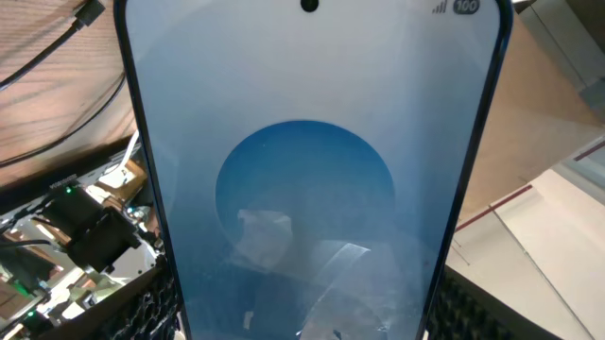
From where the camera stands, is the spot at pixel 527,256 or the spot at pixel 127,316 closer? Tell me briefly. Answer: I'd say the spot at pixel 127,316.
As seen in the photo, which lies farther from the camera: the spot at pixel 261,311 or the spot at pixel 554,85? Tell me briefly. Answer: The more distant is the spot at pixel 554,85.
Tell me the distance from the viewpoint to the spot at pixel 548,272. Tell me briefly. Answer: The camera is 233.6 centimeters from the spot at pixel 548,272.
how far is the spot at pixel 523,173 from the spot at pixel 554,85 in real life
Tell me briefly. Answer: Roughly 23.5 centimeters.
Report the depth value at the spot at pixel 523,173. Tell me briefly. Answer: About 83.7 centimeters.
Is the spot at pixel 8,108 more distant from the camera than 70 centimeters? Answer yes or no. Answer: No.
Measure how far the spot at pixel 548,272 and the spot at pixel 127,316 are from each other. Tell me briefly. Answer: The distance is about 306.3 centimeters.
